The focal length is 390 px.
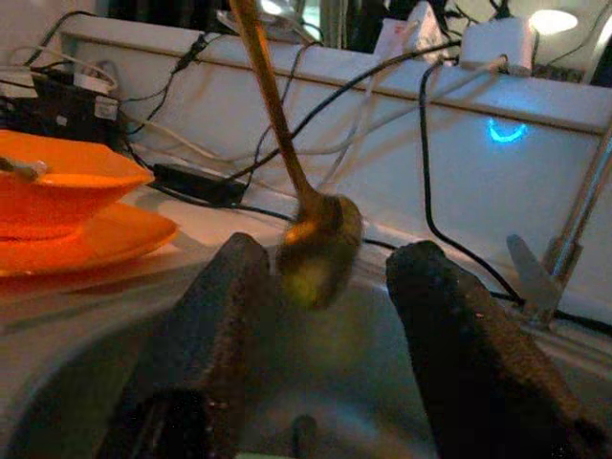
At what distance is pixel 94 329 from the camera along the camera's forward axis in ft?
0.719

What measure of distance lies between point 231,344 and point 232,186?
1.694 ft

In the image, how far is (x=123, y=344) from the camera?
0.770ft

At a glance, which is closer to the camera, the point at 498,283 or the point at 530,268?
the point at 530,268

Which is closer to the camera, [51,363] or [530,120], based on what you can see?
[51,363]

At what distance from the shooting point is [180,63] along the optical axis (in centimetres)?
55.2

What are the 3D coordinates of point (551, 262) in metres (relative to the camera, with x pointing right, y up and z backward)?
(0.243, -0.037, -0.379)

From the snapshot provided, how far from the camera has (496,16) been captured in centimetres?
40.9

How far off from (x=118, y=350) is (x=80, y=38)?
0.765 metres

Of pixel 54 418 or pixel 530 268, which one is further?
pixel 530 268

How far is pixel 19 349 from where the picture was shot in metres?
0.183

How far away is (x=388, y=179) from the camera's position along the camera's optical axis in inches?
19.19

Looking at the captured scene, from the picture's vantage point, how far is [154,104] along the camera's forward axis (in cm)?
66.9

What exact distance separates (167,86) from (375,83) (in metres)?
0.368

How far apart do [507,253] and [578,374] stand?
138mm

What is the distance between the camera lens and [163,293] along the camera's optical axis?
27.9 cm

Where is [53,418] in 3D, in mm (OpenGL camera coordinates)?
(-117, -90, -179)
